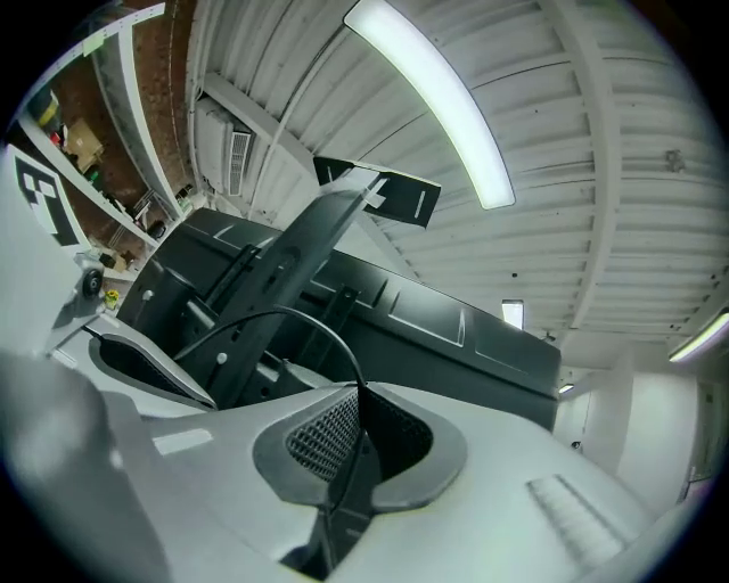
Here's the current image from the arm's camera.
For this image, is the spot at (474, 208) less than 2 m away from the camera?
Yes

The spot at (411, 179) from the spot at (419, 304), distance?
0.218 m

Distance of the spot at (477, 214) from the lens?
1.180 m

